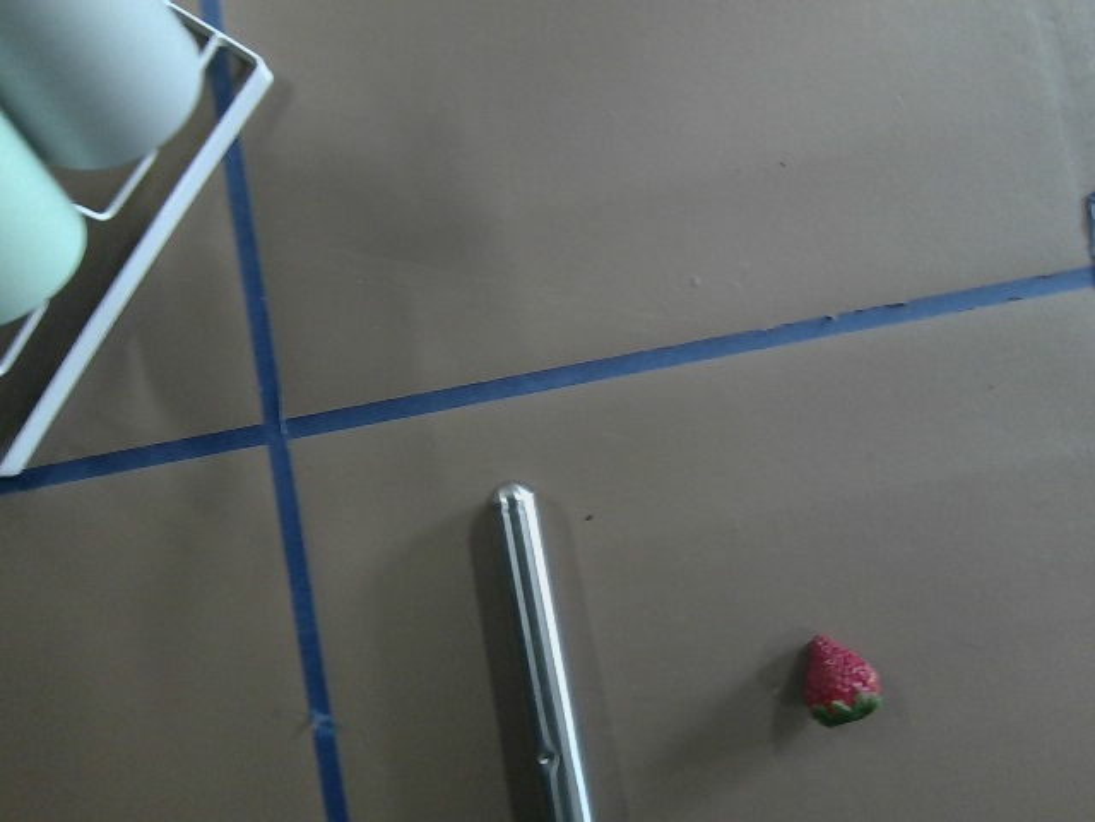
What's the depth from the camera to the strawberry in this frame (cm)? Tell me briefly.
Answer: Around 33.7 cm.
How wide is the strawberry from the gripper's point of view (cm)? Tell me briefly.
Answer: Looks like 2.9 cm.
